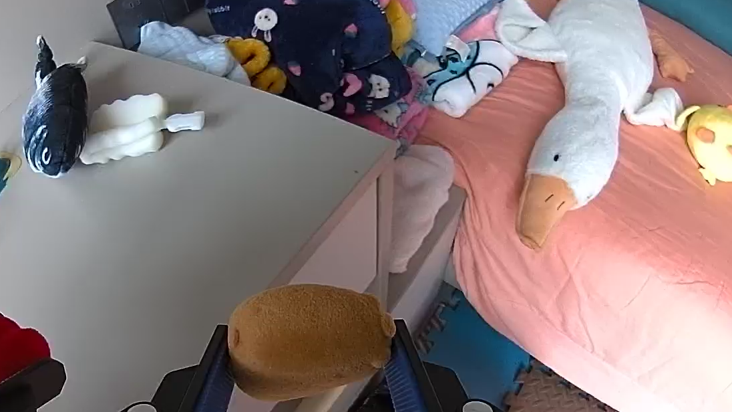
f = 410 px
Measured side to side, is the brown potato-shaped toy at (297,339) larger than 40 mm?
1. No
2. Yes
1.

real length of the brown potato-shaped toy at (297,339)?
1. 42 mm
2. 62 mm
1.

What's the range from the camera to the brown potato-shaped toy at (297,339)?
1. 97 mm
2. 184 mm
1.

